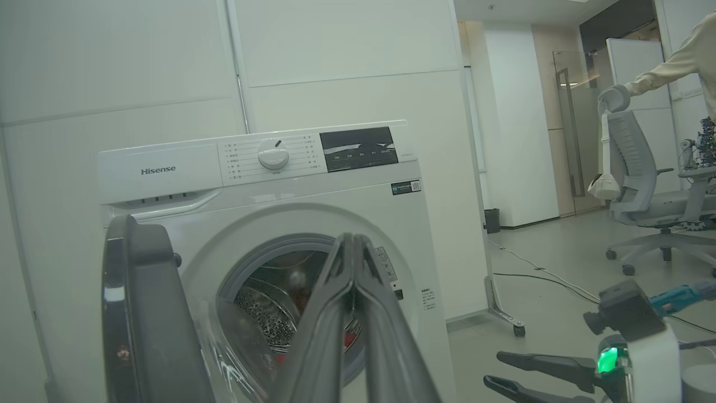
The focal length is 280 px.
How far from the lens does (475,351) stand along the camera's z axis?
1.123m

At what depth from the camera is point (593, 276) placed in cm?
171.8

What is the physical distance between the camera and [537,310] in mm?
1429

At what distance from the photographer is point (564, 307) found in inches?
55.68

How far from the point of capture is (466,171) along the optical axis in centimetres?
115.0

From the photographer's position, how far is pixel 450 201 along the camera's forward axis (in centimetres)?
114.4

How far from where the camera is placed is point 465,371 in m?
1.030

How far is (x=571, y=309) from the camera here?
53.89 inches
